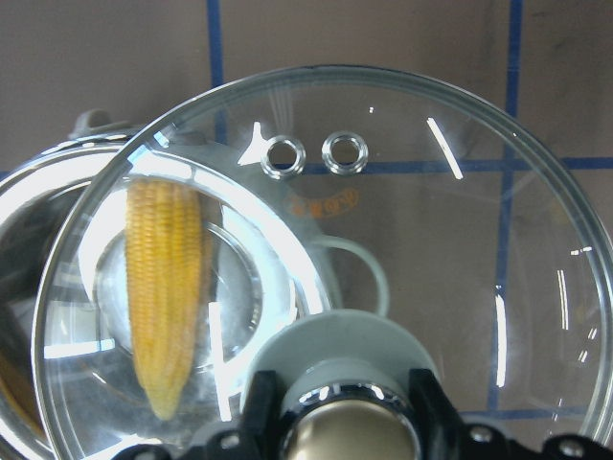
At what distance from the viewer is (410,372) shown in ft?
0.481

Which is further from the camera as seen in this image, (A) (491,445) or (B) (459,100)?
(B) (459,100)

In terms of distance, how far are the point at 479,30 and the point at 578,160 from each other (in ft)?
0.460

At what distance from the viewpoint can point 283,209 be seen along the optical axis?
0.235 m

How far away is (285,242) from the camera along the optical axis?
0.762 feet

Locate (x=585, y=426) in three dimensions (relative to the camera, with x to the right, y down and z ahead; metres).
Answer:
(0.119, 0.087, 0.191)

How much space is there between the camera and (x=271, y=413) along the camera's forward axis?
134 millimetres

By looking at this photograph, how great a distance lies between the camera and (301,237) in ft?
0.825

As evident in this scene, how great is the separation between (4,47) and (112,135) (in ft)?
0.502

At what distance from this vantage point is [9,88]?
35.8cm

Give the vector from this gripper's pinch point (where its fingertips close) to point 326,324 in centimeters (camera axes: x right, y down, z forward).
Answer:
(-0.6, -2.7, -0.8)

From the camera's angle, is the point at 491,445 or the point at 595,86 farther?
the point at 595,86

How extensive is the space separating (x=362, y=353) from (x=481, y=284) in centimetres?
27.9

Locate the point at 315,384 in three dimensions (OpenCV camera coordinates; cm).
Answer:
(0.1, 4.8, 13.4)

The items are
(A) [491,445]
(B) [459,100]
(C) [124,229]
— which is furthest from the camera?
(C) [124,229]

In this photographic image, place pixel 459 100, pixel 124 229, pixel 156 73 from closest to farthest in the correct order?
1. pixel 459 100
2. pixel 124 229
3. pixel 156 73

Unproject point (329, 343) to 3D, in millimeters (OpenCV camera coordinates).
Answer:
(6, 39, 149)

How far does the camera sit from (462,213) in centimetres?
36.4

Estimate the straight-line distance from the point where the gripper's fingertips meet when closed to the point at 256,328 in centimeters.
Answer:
10.9

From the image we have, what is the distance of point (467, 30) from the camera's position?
0.356 metres

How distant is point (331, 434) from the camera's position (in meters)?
0.122

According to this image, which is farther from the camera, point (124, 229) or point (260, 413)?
point (124, 229)

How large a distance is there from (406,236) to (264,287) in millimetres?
169

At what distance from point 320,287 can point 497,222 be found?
0.190 meters

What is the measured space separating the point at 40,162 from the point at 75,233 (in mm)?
138

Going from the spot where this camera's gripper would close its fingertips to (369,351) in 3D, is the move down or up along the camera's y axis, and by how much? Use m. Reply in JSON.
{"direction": "up", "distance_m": 0.019}

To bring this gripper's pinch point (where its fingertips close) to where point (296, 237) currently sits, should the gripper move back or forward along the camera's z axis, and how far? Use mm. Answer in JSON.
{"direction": "forward", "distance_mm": 84}
